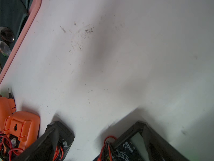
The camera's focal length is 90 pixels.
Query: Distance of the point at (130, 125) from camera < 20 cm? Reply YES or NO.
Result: YES
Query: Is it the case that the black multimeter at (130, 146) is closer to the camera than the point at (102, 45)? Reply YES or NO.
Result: YES
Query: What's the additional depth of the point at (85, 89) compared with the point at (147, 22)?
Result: approximately 4.0 cm
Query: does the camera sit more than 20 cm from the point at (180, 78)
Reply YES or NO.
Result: NO
